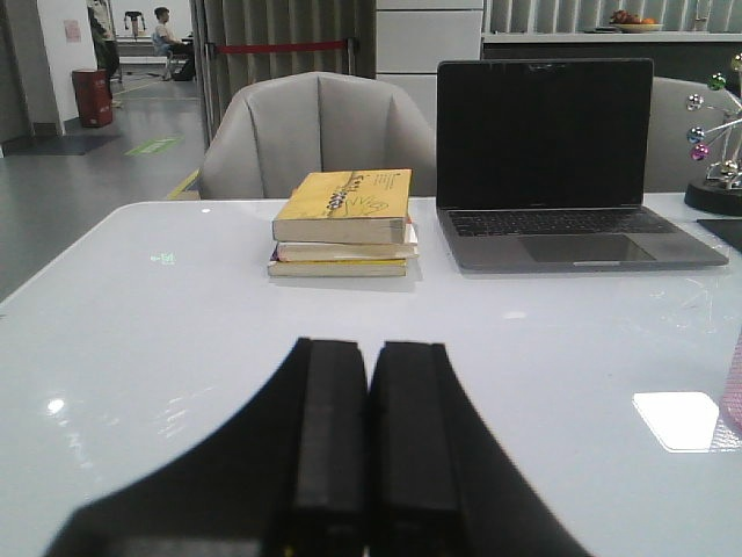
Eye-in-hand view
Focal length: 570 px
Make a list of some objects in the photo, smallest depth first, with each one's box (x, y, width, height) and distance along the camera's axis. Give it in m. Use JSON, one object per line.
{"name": "yellow book", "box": [272, 169, 140, 75], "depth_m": 0.649}
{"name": "colorful ball ornament", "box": [707, 73, 19, 18], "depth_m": 0.788}
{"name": "laptop", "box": [436, 59, 292, 214], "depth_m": 0.816}
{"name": "colorful ball ornament", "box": [686, 126, 19, 18], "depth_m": 0.819}
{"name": "colorful ball ornament", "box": [686, 94, 18, 17], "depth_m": 0.820}
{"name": "colorful ball ornament", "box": [691, 143, 19, 18], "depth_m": 0.843}
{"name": "gray armchair", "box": [645, 78, 94, 115], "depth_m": 1.091}
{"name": "gray armchair", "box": [201, 72, 235, 126], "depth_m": 1.134}

